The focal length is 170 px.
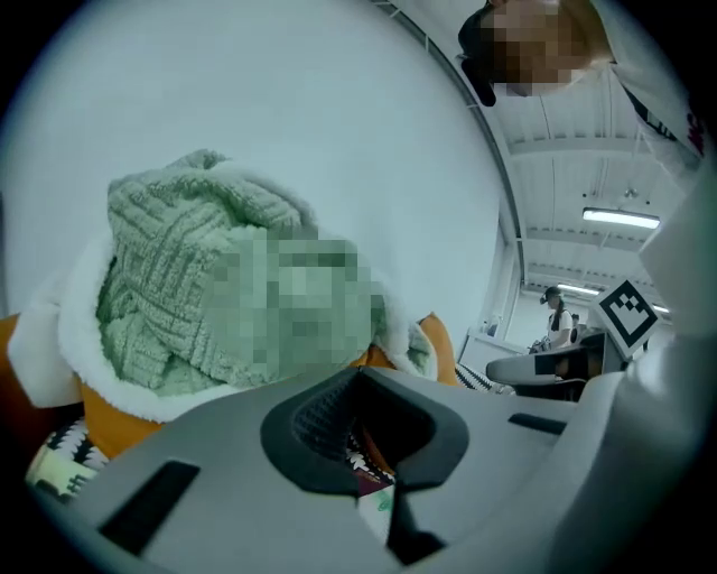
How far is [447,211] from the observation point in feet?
2.678

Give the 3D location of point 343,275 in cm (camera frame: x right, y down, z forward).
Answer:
(-1.6, -1.1, 24.4)

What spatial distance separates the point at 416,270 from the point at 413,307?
0.545ft

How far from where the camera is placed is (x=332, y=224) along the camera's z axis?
45.5 cm

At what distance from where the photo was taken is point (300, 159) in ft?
1.230

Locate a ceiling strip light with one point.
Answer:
(620, 219)

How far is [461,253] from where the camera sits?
38.33 inches

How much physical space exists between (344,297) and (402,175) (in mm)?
607

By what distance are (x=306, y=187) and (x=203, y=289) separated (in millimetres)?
374

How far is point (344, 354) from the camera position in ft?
0.734

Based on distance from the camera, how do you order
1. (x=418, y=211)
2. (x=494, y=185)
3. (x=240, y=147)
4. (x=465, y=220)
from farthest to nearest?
1. (x=494, y=185)
2. (x=465, y=220)
3. (x=418, y=211)
4. (x=240, y=147)

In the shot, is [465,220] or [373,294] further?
[465,220]

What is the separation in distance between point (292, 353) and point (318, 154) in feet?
1.606

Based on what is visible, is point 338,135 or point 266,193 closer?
point 266,193

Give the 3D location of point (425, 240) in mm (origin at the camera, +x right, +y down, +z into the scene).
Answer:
(319, -192, 721)

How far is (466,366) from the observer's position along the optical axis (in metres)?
0.906

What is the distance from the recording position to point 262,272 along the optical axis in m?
0.171

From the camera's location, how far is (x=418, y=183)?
0.652 m
